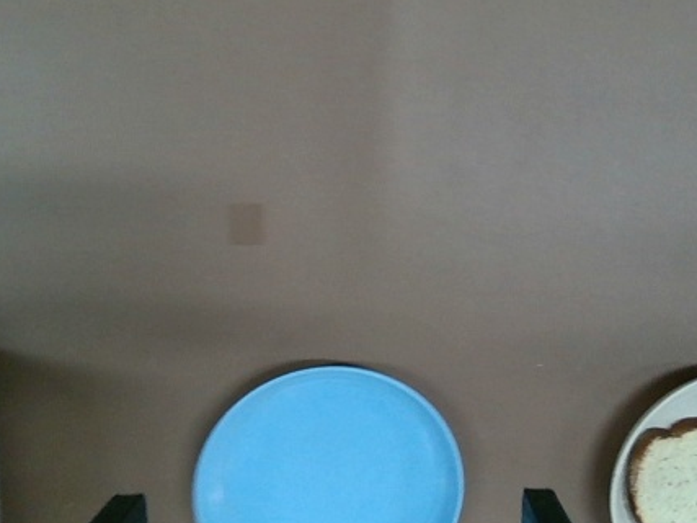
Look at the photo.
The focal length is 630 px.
**From point (x=629, y=0), how far is point (x=278, y=491)? Measure in cm. Round it. Spell it out.**
forty-five centimetres

**Please estimate how far point (x=255, y=157) lies from point (x=289, y=510). Measure in cm. Round it. Spell it out.**
twenty-seven centimetres

**If I'm looking through this camera, how far away is point (x=315, y=97)? Measure in cm. Round it. Spell it out.**
forty-five centimetres

**Report the depth value at point (x=278, y=491). Measure in cm. Round it. Spell it out.**
forty-eight centimetres

**How much distance lies between point (x=115, y=74) and point (x=387, y=10), point to point? Measure in cm. Round it. Spell it out.**
nineteen centimetres

**What's the distance to point (x=115, y=74) from the camera position? Measure in cm. Round it. Spell it out.**
forty-four centimetres

**Camera distance of point (x=289, y=510)? Measure in cm. Round it. Spell it out.**
forty-nine centimetres

